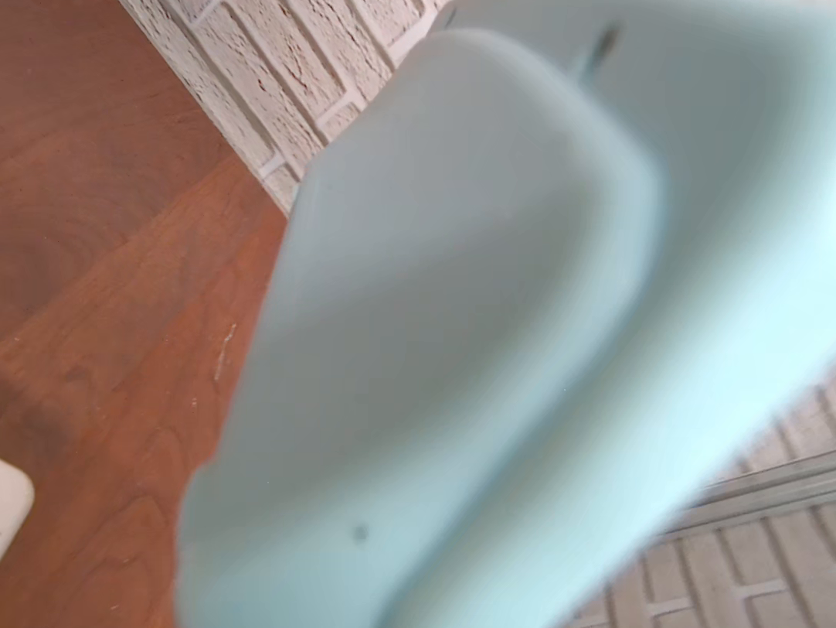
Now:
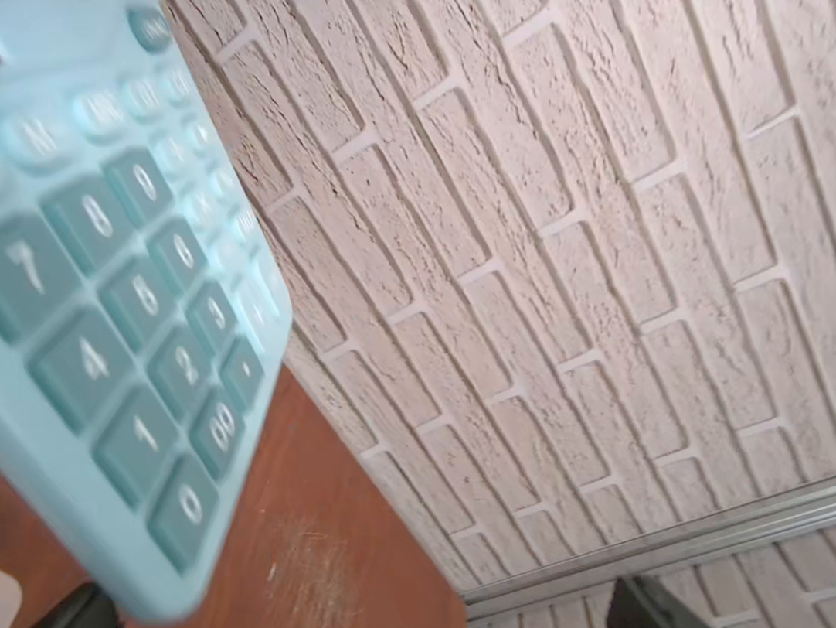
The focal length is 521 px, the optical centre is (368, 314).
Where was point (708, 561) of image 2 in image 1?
[831, 502]
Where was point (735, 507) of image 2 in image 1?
out of view
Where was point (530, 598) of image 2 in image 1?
hidden
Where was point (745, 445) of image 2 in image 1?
out of view
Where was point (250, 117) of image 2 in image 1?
[295, 8]
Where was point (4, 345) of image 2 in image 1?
moved
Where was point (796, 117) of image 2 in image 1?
out of view
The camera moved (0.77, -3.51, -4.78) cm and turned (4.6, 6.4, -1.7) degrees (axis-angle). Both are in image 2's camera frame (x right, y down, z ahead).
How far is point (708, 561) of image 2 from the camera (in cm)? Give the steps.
Match in image 1: (831, 502)
Lens distortion: small, but non-square pixels can throw off triangulation
Depth by eye: about 64.3 cm
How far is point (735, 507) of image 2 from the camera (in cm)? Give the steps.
Match in image 1: out of view, so can't triangulate
Depth by eye: about 65.6 cm
